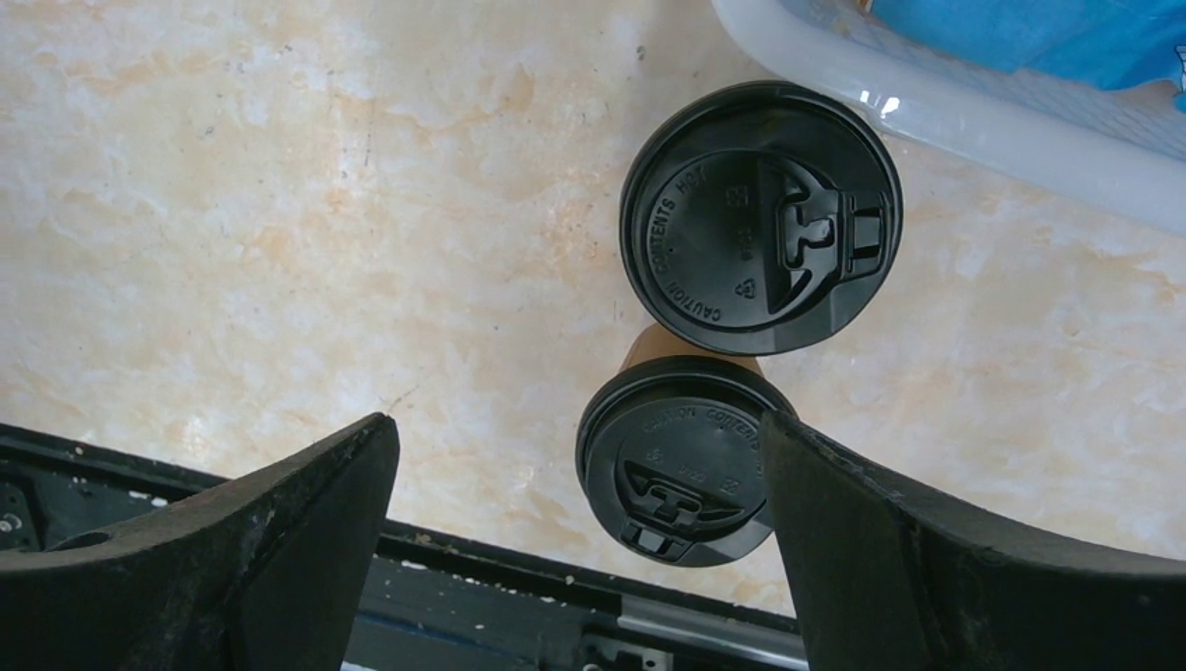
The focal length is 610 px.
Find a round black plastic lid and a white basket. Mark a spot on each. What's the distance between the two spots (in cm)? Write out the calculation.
Round black plastic lid: at (764, 189), depth ≈ 18.0 cm
White basket: at (1088, 143), depth ≈ 16.1 cm
Gap in the image plane ≈ 8.3 cm
Depth gap = 18.0 − 16.1 = 1.9 cm
Total distance = √(gap in the image plane² + depth gap²) = √(8.3² + 1.9²) = 8.5 cm
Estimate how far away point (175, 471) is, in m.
0.41
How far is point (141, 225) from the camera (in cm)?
33.4
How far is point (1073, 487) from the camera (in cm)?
31.7
